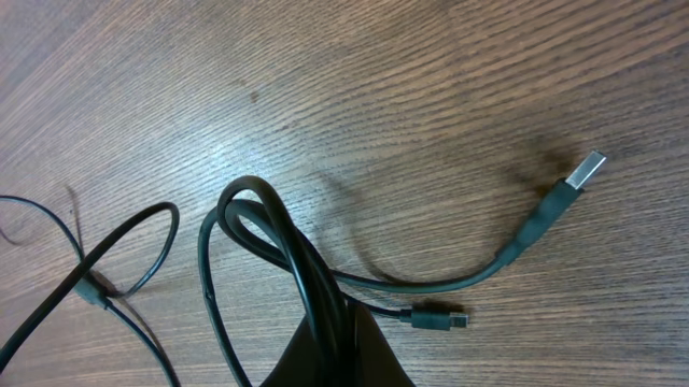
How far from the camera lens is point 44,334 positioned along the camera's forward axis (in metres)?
0.298

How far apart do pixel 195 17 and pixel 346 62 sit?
0.097 meters

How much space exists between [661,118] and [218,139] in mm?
190

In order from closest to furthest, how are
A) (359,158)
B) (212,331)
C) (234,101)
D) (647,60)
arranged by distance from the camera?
(647,60) < (359,158) < (234,101) < (212,331)

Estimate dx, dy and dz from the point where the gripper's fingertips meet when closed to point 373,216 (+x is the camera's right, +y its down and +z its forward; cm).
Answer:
(1.5, -2.4, 6.4)

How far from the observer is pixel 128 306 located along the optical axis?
0.244 meters

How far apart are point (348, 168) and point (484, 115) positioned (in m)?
0.062

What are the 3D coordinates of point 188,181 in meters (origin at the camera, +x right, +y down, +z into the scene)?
(-0.090, -0.007, 0.205)

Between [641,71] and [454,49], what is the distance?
0.061 m

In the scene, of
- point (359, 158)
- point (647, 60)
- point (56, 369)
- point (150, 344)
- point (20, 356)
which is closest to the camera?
point (647, 60)

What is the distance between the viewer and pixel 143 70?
21.2cm

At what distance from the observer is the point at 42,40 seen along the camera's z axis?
25.3cm

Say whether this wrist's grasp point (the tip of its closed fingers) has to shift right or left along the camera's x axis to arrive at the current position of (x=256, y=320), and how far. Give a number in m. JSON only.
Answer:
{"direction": "left", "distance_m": 0.047}

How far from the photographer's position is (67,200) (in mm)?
261

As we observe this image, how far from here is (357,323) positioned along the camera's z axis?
0.078 m

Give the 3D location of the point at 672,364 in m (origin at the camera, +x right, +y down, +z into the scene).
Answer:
(0.113, 0.059, 0.119)

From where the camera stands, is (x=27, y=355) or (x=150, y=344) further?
(x=27, y=355)

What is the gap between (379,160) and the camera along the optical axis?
0.155m

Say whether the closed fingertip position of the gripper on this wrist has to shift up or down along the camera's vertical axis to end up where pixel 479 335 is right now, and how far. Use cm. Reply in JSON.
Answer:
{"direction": "down", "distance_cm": 2.5}

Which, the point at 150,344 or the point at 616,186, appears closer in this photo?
the point at 616,186

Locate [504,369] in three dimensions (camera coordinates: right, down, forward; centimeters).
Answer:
(6.7, 7.2, 14.2)

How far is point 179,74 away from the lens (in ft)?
0.654

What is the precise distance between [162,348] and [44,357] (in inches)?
6.26

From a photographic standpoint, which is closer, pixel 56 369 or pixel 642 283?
pixel 642 283

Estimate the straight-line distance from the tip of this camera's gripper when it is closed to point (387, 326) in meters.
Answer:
0.076

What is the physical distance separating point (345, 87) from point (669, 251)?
0.134 meters

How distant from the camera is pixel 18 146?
0.927 feet
